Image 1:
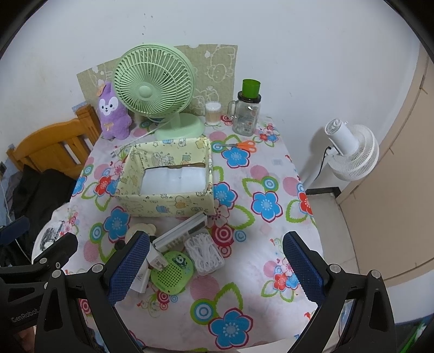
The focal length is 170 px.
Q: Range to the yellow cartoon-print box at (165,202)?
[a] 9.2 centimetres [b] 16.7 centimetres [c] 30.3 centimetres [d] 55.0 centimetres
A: c
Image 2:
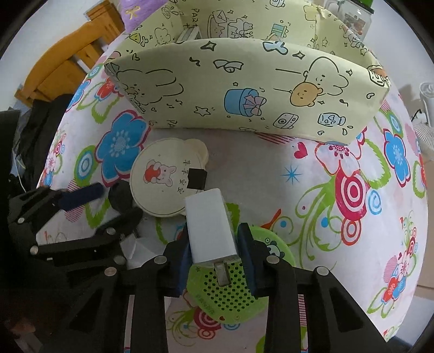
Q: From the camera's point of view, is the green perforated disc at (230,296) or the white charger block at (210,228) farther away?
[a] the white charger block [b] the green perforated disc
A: b
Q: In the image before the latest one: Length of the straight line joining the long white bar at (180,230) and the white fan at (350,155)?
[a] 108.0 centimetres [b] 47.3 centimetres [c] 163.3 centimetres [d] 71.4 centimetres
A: d
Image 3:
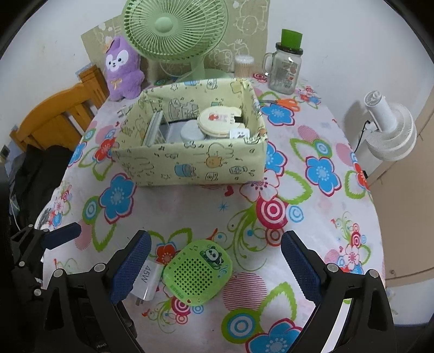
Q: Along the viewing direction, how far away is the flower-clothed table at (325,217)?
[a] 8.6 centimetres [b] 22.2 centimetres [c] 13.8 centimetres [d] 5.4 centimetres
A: b
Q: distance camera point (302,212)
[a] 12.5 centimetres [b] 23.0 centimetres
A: b
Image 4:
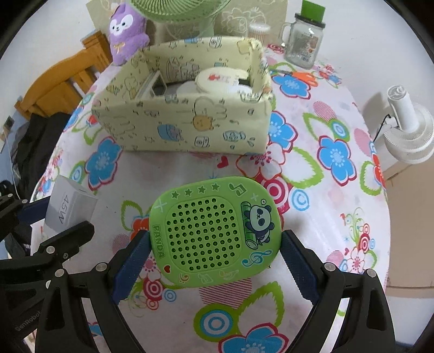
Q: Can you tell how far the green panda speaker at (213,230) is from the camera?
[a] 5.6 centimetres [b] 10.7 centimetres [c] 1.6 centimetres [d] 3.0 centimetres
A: b
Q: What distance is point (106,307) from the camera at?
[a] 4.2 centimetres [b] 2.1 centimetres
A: a
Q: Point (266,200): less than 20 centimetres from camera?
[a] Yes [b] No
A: a
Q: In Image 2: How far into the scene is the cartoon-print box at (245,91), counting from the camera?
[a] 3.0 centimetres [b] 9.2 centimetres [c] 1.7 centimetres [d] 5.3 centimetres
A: b
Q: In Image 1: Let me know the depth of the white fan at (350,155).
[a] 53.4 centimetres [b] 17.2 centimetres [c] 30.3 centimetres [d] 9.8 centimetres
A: a
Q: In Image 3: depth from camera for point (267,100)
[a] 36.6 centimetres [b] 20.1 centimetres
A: a
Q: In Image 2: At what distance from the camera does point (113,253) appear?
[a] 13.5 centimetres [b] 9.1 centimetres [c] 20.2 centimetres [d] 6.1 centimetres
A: b
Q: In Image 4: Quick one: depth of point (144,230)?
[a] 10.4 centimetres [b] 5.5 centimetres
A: a
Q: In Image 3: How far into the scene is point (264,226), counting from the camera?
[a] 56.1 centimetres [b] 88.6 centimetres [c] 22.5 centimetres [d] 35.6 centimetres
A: c
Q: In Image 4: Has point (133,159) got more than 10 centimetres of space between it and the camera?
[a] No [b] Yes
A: b
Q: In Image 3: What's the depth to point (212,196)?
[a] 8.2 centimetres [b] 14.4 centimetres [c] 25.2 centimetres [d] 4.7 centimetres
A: c
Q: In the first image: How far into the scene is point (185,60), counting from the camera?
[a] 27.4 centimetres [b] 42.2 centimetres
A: a
